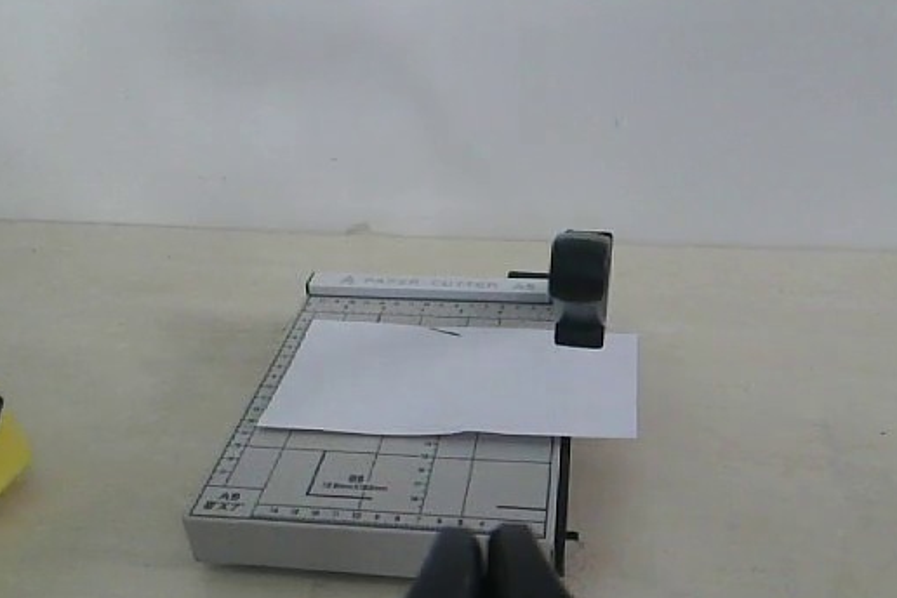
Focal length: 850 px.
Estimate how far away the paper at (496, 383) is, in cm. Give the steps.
Actual size ≈ 20.0 cm
Edge pixels: (286, 374), (635, 389)
Size in pixels = sqrt((635 - 286)^2 + (389 - 374)^2) = 349 px
Distance from the camera = focal length * actual size / size in pixels = 850 * 20.0 / 349 = 48.7 cm
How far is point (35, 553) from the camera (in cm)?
44.6
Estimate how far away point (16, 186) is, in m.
0.743
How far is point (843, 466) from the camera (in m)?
0.472
